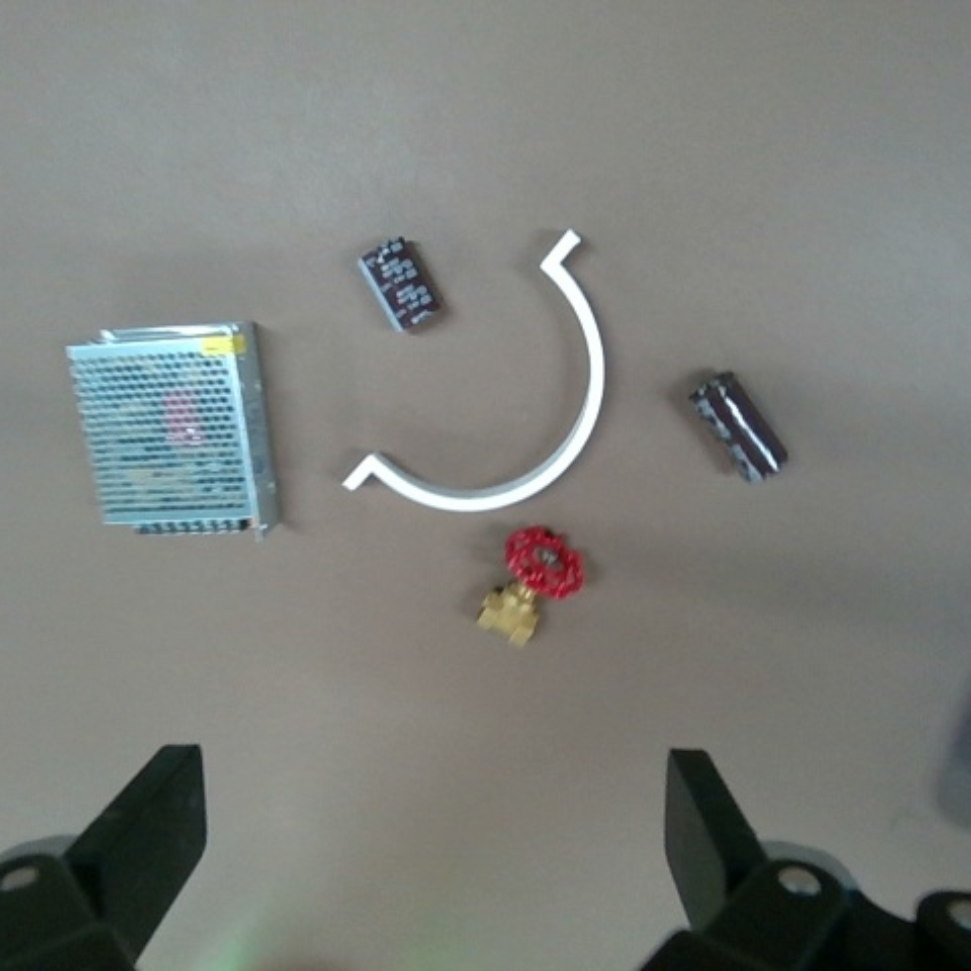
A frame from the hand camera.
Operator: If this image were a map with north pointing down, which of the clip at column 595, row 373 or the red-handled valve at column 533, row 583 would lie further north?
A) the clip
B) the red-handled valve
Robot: B
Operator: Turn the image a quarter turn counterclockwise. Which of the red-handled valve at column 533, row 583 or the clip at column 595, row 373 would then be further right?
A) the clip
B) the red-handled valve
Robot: B
